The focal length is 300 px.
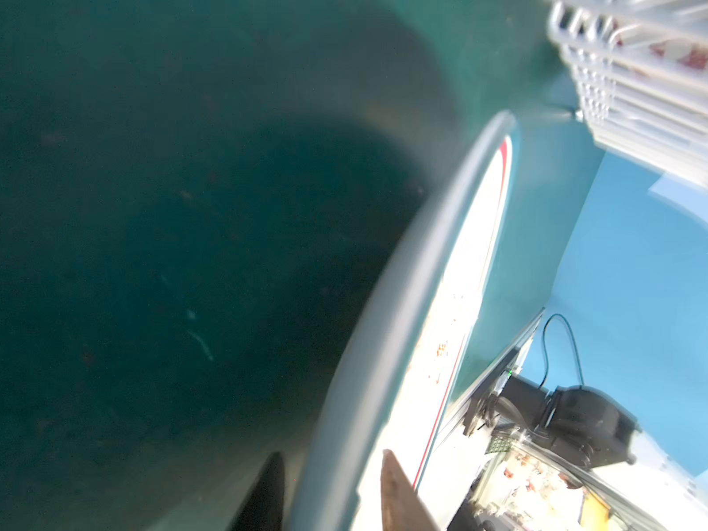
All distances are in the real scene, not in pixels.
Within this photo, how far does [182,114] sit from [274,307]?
0.049 metres

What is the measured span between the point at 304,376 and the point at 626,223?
717 mm

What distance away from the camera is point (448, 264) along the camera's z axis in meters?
0.083

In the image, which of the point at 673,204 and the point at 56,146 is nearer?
the point at 56,146

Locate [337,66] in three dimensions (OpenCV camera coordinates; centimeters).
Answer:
(-0.4, -4.4, 7.5)

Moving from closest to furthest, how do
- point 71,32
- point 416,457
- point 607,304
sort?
point 71,32
point 416,457
point 607,304

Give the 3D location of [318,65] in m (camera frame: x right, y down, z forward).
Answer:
(-0.008, -0.042, 0.071)

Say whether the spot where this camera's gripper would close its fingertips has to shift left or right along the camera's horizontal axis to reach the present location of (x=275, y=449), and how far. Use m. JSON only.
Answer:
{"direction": "left", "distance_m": 0.022}

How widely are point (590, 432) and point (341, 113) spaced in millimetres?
457

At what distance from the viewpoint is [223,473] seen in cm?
8.8

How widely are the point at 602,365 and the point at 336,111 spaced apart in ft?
2.620

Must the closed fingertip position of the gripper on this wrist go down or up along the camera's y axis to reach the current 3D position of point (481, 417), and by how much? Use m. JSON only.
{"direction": "down", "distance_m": 0.162}

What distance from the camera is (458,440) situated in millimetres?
423

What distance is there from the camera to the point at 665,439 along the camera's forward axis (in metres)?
0.596

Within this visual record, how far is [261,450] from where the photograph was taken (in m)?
0.099

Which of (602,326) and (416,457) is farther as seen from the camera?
(602,326)

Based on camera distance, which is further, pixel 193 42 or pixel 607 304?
pixel 607 304

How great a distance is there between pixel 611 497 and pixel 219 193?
0.528m

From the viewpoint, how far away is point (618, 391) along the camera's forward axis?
0.631 metres

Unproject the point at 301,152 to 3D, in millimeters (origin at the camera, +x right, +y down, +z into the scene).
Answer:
(-13, -26, 75)

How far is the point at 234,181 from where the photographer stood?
6.4 centimetres

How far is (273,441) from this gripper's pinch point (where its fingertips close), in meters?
0.025

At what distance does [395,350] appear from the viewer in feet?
0.234

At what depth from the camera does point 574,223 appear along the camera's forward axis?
59.6 centimetres

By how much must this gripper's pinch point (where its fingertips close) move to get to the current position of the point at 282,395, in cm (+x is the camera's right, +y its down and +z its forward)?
(-1.7, -1.7, 0.9)

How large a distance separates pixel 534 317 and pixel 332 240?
0.638 meters

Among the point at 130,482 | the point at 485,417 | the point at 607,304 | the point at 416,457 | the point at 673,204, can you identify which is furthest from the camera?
the point at 607,304
